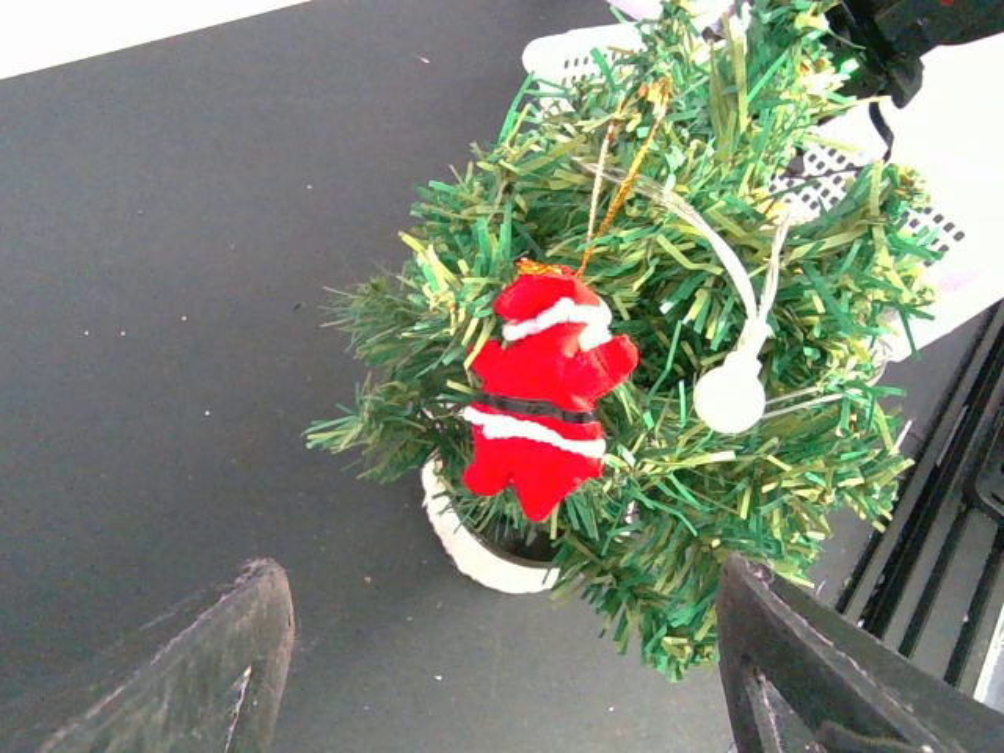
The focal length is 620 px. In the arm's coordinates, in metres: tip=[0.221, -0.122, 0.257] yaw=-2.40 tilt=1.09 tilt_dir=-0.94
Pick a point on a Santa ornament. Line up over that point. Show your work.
Santa ornament: pixel (559, 360)
Where the gripper would land: (405, 749)
Error right in the image ≈ 0.012 m
Error up in the image ≈ 0.051 m
Image right, in the arm's axes = (cos(yaw), sin(yaw)) = (cos(-2.40), sin(-2.40)) = (-0.737, -0.675)
Image up, in the arm's axes = (-sin(yaw), cos(yaw)) = (0.675, -0.737)
Move = error right × image right + error up × image up = 0.012 × (-0.737, -0.675) + 0.051 × (0.675, -0.737) = (0.026, -0.046) m
Goal = tip + move = (0.221, -0.122) + (0.026, -0.046) = (0.247, -0.168) m
Length of the move = √(0.026² + (-0.046)²) = 0.053 m
Lined up already (within 0.02 m)? 0.053 ≥ 0.02, so no
